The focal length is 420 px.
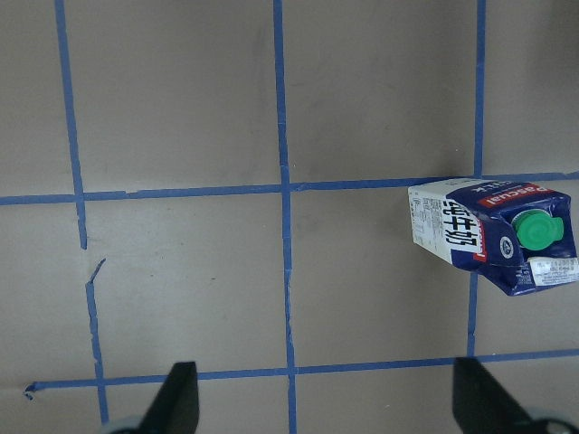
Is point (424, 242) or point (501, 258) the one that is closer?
point (501, 258)

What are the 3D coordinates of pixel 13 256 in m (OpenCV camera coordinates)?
(-0.342, 0.051, 0.506)

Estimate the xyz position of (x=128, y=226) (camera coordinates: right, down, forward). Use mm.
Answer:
(-201, 15, 506)

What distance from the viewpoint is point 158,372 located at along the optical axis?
1.769ft

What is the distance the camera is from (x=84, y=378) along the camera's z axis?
53.6cm

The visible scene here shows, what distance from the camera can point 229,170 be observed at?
19.75 inches

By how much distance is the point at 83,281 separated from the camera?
1.689ft

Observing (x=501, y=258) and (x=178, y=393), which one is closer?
(x=178, y=393)

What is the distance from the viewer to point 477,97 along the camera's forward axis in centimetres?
50.2

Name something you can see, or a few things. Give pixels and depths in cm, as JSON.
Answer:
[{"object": "milk", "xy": [493, 237], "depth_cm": 35.7}]

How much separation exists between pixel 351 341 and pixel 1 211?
1.506 feet

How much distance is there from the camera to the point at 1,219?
1.632 feet

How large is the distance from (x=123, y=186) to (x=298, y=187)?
210 millimetres

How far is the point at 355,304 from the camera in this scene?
1.762 ft

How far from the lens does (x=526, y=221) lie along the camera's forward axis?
1.078 ft

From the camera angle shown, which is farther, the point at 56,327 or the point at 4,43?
the point at 56,327

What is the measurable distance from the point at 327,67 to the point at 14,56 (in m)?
0.356

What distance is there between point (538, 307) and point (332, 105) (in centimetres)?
37.9
